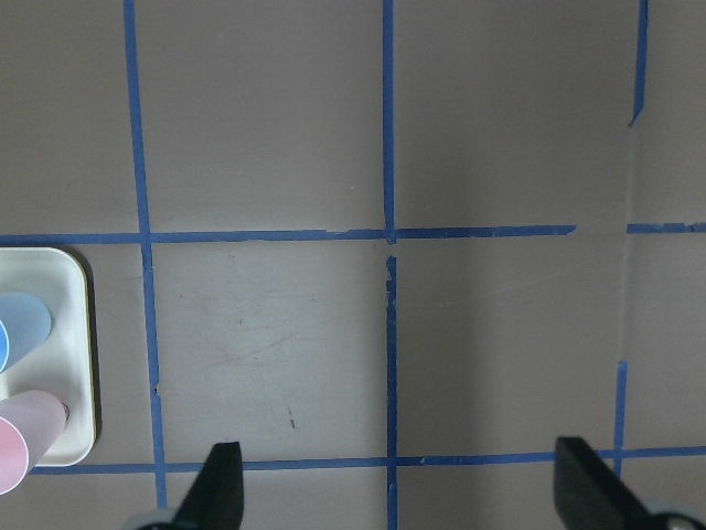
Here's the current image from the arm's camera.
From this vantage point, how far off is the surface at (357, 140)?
Its depth is about 49.3 centimeters.
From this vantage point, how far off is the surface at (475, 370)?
Its depth is about 52.6 centimeters.
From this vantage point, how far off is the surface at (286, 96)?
Its depth is about 48.6 centimeters.
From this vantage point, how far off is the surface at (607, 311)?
Its depth is about 52.2 centimeters.
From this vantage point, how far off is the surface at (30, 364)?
Its depth is about 51.0 centimeters.
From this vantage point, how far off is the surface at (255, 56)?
Its depth is about 48.1 centimeters.
